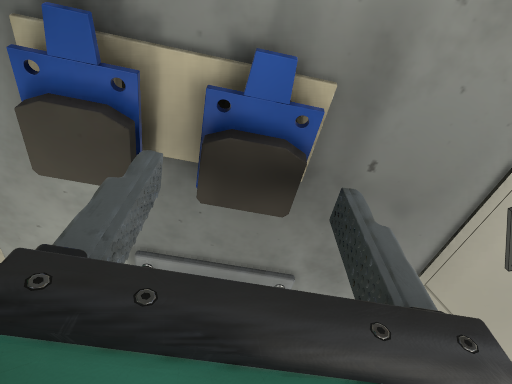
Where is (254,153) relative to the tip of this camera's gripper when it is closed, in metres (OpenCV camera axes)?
(0.002, -0.019, 0.019)

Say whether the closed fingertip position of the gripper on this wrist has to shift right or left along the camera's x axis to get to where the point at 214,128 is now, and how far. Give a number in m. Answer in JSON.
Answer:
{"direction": "left", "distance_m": 0.020}

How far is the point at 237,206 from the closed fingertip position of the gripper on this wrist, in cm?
4.7

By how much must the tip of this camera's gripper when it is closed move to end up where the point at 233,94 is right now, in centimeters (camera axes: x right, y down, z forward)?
(-0.9, -4.7, 0.8)

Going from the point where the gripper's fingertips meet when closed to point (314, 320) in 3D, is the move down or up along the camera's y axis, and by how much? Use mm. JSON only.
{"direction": "down", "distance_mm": 29}

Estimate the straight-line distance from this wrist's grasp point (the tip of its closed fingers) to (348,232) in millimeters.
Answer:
50

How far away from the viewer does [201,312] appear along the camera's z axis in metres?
0.069

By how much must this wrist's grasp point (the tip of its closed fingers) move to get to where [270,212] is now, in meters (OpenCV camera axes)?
(0.011, 0.015, 0.047)

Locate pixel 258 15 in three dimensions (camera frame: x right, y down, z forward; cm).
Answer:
(0.1, -8.6, 16.7)

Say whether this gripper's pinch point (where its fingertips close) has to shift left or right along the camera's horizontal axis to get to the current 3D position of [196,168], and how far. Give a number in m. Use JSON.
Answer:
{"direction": "left", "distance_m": 0.038}

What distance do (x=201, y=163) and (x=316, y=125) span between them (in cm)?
6.6

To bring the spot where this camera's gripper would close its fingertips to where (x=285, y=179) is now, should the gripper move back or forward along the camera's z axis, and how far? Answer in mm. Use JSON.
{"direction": "forward", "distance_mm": 30}

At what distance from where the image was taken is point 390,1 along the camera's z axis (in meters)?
0.160

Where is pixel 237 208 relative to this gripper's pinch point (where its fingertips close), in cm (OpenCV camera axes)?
(-0.9, 1.2, 4.6)

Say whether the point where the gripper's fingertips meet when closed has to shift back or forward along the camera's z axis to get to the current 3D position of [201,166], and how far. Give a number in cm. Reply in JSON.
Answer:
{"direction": "forward", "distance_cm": 2.6}

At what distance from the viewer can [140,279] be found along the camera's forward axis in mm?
73

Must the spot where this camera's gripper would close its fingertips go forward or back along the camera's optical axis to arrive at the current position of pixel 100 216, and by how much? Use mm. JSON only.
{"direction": "back", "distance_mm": 58}

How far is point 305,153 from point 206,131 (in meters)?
0.057

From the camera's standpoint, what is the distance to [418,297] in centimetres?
10.5

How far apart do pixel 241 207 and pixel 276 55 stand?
9.1 cm
